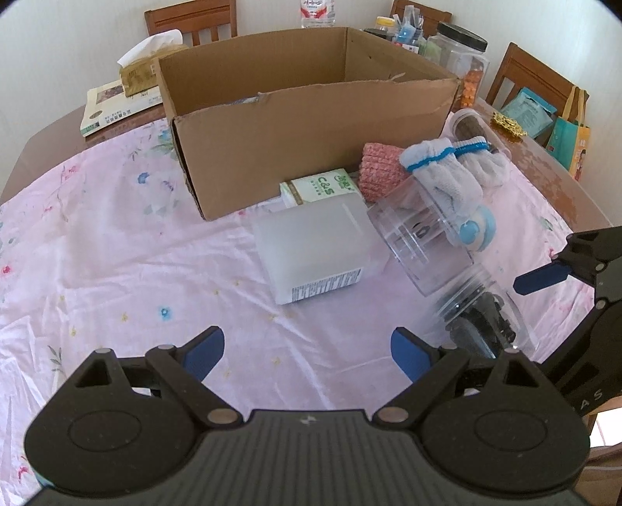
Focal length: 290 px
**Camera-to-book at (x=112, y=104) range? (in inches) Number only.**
14.4

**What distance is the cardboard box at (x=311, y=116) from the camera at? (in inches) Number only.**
8.0

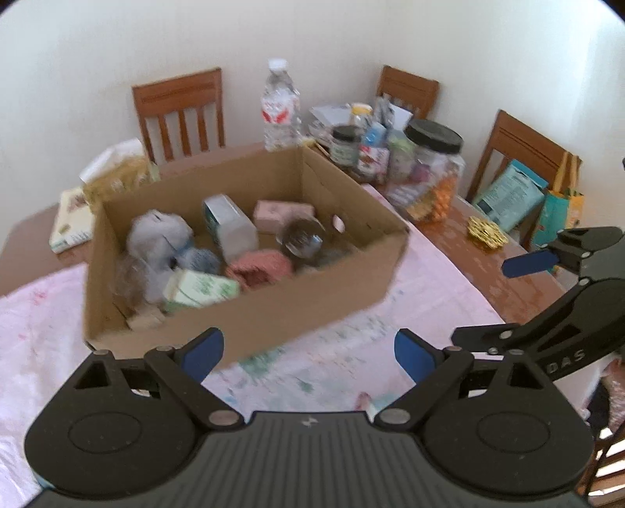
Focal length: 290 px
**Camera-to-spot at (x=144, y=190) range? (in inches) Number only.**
12.4

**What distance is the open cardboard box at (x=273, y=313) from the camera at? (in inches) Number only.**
9.2

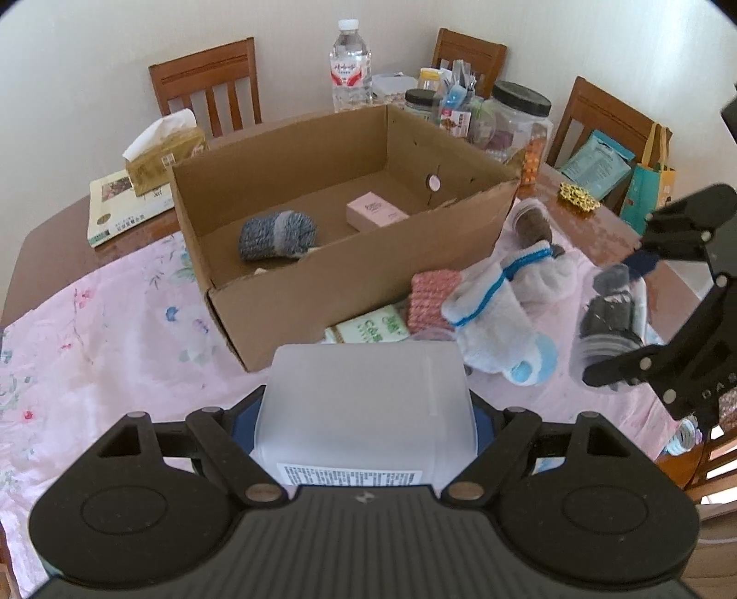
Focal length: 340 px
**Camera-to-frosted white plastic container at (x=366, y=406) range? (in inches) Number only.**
4.8

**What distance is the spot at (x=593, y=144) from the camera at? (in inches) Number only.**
31.7

